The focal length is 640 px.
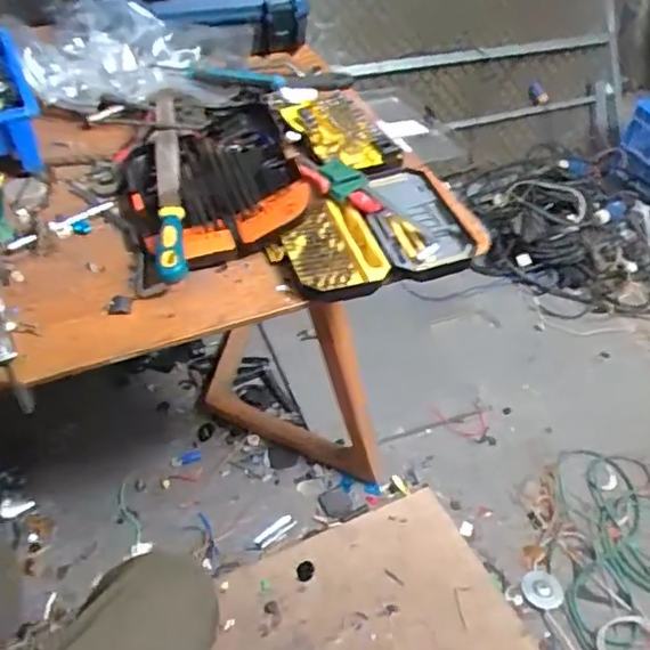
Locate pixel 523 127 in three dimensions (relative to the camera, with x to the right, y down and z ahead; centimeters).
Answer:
(72.7, -72.3, 232.7)

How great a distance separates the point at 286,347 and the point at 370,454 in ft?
1.32

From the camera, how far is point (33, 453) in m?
1.37

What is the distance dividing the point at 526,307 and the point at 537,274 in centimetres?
13.2

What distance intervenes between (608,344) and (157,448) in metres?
1.24

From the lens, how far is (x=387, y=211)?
78.5 cm

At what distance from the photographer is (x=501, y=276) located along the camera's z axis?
6.186 feet

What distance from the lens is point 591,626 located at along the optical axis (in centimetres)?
119.4

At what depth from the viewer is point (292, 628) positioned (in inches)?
44.88

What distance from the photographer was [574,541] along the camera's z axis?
4.326 ft

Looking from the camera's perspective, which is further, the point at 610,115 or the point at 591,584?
the point at 610,115

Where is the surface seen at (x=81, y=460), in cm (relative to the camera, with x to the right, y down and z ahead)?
(-52.8, 29.3, 138.1)

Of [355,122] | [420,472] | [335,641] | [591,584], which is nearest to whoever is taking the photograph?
[355,122]

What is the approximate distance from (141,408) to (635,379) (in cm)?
127.0

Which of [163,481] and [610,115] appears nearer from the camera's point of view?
[163,481]

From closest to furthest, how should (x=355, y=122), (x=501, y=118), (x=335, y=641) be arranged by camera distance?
(x=355, y=122)
(x=335, y=641)
(x=501, y=118)

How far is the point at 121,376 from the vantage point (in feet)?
5.10

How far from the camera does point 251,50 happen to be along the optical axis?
1067mm

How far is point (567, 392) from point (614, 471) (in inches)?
9.16

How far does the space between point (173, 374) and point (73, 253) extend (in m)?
0.86

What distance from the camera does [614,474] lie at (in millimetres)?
1453

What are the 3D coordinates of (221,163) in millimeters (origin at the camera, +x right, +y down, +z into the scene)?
(-129, -202, 795)

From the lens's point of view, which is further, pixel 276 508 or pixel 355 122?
pixel 276 508
